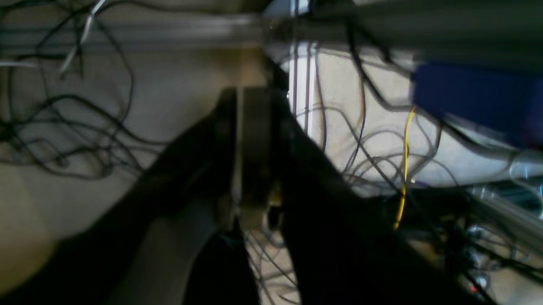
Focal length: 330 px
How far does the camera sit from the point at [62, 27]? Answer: 55.7 cm
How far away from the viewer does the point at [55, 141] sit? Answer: 64.1 cm
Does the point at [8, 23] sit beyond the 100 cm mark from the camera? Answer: nope
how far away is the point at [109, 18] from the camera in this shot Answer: 56.1 cm
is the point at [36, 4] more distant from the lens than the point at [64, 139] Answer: nope
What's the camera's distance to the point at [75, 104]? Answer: 62.4 cm
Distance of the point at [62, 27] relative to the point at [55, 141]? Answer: 23.0 cm
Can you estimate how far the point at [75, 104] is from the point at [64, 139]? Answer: 7.9 cm
